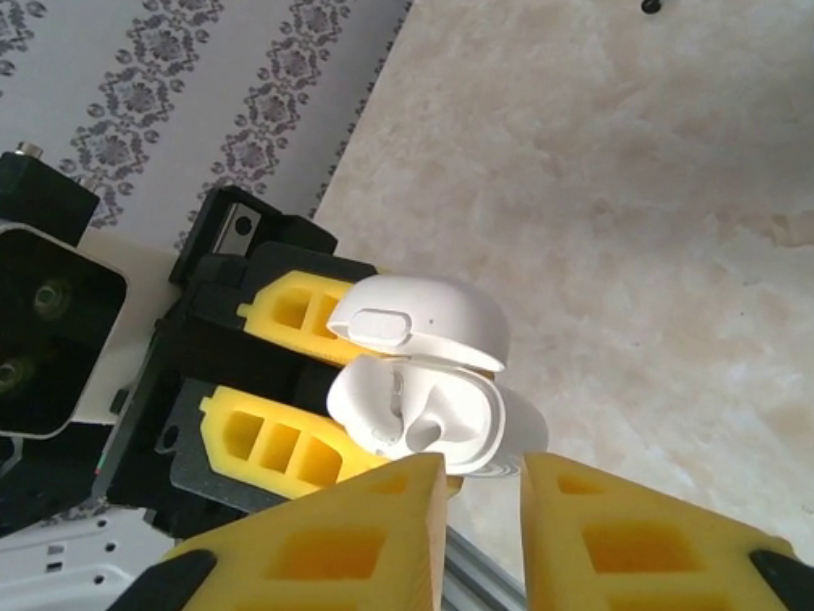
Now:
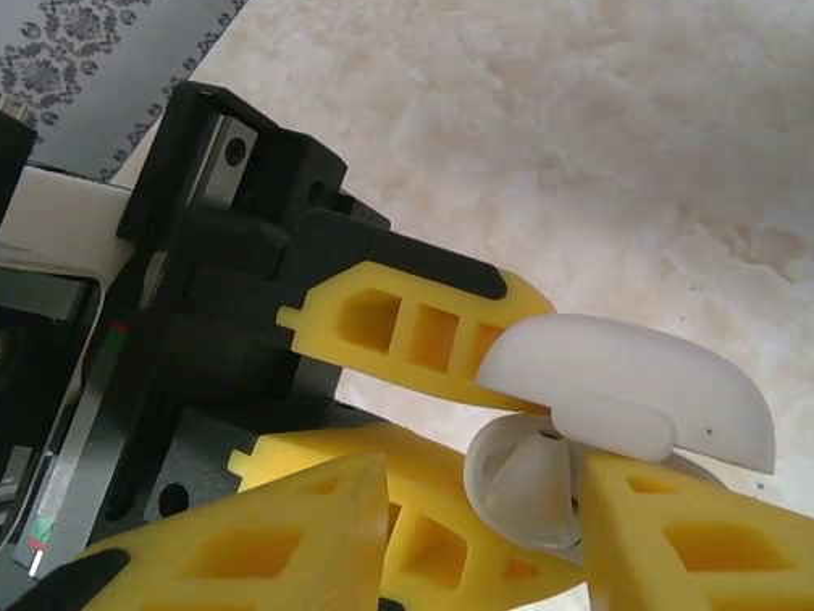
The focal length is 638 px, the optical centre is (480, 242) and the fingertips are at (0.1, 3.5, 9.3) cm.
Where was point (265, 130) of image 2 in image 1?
[269, 213]
